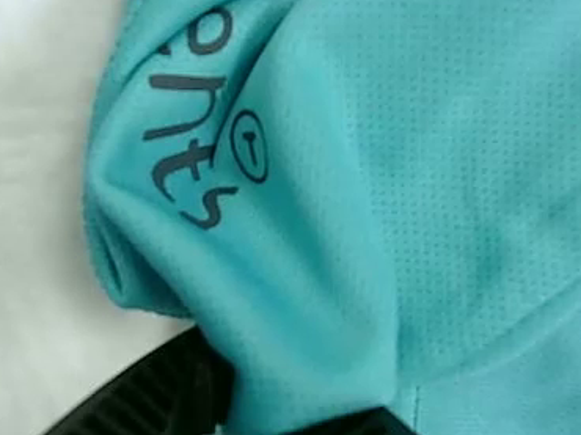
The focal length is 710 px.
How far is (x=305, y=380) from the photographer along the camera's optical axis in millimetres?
109

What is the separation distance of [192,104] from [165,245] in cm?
2.7

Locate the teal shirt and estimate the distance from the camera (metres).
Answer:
(435, 149), 0.127 metres

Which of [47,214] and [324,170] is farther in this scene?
[47,214]

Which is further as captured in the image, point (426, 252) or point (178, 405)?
point (426, 252)

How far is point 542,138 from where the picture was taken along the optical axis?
12.7cm

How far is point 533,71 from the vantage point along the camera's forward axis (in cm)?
12.5

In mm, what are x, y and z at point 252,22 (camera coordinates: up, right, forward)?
(35, -7, 127)

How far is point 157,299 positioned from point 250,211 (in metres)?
0.026

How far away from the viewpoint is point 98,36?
13.9cm

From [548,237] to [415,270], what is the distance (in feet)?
0.080

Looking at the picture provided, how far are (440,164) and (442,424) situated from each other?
0.063 metres

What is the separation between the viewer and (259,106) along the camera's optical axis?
122 millimetres

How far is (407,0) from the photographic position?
0.401 ft

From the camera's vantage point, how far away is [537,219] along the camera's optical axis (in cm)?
12.9

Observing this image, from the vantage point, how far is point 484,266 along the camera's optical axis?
0.129m

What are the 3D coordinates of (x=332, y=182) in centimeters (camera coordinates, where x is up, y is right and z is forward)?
(0.6, 0.7, 11.9)

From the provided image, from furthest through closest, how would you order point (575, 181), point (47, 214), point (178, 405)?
1. point (47, 214)
2. point (575, 181)
3. point (178, 405)
